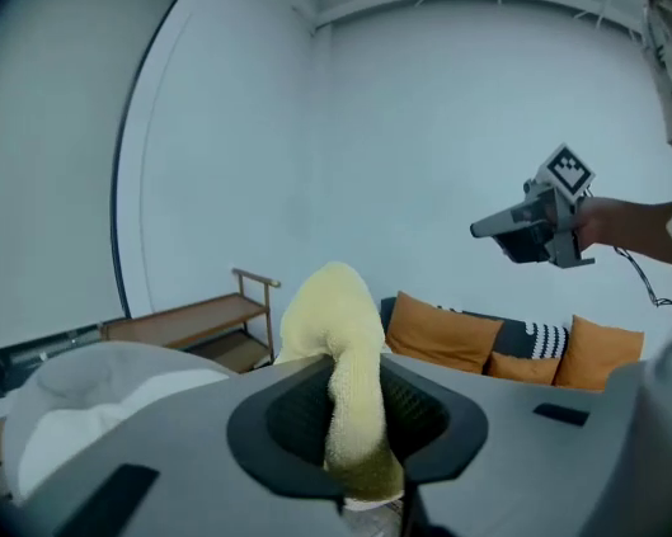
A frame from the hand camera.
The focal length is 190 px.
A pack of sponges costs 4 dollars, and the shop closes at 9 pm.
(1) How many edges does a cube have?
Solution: A cube has 12 edges.
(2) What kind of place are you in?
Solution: I'm in a room with plain pale walls, a dark sofa with cushions and a wooden shelf or cart.
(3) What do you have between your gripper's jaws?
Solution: A pale yellow cloth
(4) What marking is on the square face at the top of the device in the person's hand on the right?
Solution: It has a black-and-white blocky pattern, like a tracking marker.
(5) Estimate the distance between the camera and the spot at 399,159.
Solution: About 96.4 cm.
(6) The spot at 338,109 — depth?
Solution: About 109.8 cm.
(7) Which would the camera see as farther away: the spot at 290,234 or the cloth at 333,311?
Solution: The spot at 290,234.
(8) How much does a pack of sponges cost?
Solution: 4 dollars
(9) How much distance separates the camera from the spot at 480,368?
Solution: About 70.0 cm.
